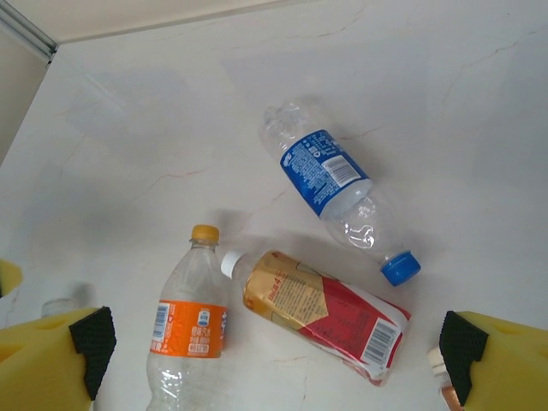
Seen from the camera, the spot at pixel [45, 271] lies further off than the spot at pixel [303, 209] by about 117 mm.
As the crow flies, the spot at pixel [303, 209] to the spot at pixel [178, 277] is 153 mm.
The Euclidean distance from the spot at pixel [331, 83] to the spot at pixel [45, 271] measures 492 mm.
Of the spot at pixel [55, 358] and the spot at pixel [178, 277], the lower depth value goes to the spot at pixel [55, 358].
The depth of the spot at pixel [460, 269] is 305 mm.
